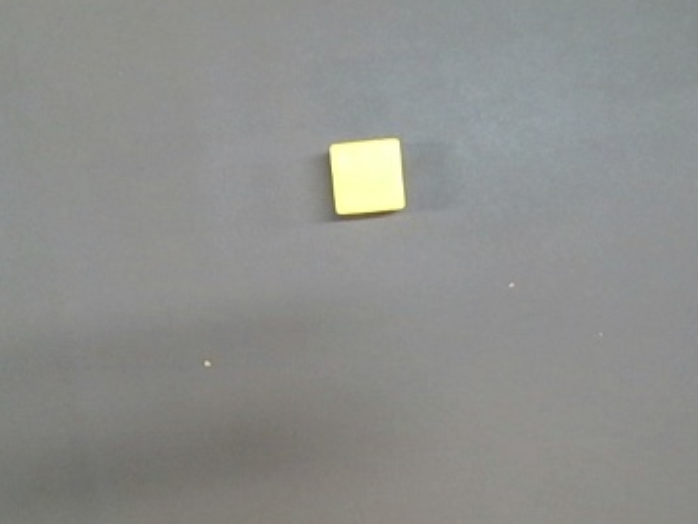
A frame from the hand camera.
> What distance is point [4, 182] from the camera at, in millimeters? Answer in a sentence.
Point [4, 182] appears at a camera distance of 585 mm.
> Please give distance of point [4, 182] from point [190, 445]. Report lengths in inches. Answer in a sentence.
The distance separating point [4, 182] and point [190, 445] is roughly 9.7 in.
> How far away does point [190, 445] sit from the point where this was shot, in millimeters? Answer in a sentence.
Looking through the camera, point [190, 445] is about 596 mm away.
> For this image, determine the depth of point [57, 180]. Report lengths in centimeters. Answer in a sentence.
The range from the camera to point [57, 180] is 58.4 cm.
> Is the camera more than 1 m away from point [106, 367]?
no
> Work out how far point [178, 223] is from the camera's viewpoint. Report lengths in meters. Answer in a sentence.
The distance from the camera to point [178, 223] is 0.585 m.
